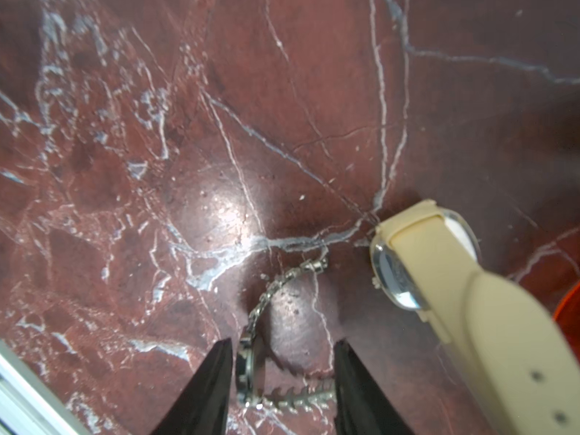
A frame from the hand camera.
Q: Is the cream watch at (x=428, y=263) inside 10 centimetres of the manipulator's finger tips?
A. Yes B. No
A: A
